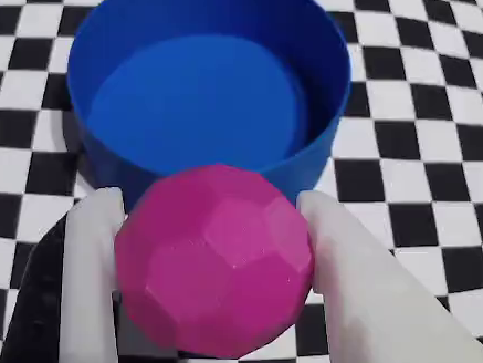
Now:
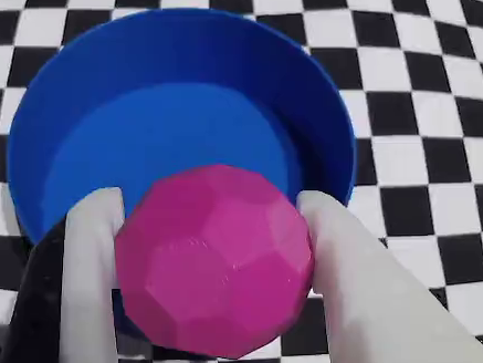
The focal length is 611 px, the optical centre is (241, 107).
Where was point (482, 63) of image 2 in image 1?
[464, 31]
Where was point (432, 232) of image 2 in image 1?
[419, 158]
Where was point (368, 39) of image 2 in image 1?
[364, 5]
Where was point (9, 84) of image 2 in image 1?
[60, 33]
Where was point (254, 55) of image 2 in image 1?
[268, 7]
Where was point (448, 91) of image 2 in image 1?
[432, 49]
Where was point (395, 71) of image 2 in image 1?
[386, 31]
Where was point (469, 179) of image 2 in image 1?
[451, 119]
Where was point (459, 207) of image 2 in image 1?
[442, 140]
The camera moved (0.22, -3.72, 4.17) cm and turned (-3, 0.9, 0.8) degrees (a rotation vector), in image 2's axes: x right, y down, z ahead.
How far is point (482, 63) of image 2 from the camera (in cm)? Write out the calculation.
Same point in image 1: (464, 31)
Lens distortion: too large to triangulate
Estimated depth ≈ 25.3 cm
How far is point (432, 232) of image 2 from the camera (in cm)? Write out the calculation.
Same point in image 1: (419, 158)
Lens distortion: too large to triangulate
Estimated depth ≈ 20.4 cm
